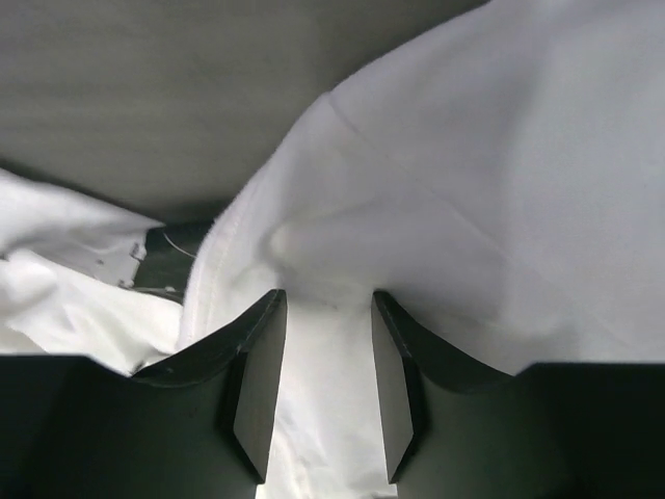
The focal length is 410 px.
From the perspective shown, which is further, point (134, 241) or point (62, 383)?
point (134, 241)

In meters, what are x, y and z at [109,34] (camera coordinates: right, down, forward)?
(-0.075, -0.071, 0.134)

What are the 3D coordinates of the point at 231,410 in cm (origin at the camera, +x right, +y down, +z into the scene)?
(-1.8, 2.8, 7.1)

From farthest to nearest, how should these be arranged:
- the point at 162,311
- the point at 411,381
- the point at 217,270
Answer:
1. the point at 162,311
2. the point at 217,270
3. the point at 411,381

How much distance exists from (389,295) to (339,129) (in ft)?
0.182

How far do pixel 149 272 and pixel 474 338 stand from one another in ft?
0.435

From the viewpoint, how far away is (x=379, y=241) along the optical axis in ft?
0.411

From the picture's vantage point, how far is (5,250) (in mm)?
217

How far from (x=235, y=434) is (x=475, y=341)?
91mm

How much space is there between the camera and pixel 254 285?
6.11 inches

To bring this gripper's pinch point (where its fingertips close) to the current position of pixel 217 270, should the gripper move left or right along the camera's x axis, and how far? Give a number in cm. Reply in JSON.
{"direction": "left", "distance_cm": 4.1}

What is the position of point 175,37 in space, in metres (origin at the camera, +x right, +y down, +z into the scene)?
(-0.050, -0.066, 0.126)

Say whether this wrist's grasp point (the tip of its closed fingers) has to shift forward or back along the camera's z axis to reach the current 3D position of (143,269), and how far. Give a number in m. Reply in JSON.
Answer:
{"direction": "forward", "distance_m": 0.025}

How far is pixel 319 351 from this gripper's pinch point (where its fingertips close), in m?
0.028

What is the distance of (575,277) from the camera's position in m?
0.116

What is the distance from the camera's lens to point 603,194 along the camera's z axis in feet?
0.333

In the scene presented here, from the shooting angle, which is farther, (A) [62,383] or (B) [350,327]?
(B) [350,327]

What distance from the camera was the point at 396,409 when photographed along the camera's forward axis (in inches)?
3.55

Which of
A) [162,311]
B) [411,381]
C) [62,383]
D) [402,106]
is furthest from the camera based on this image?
[162,311]

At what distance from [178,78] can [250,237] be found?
2.27 inches

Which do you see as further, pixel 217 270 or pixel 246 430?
pixel 217 270

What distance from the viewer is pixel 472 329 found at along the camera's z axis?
0.440 ft

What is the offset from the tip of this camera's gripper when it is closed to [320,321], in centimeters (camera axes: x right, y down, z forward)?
(-0.2, 1.0, 0.8)

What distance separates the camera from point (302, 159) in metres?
0.122

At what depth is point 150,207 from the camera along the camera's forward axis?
17.8 cm

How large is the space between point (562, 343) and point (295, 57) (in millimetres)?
118

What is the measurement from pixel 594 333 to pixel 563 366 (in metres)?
0.107
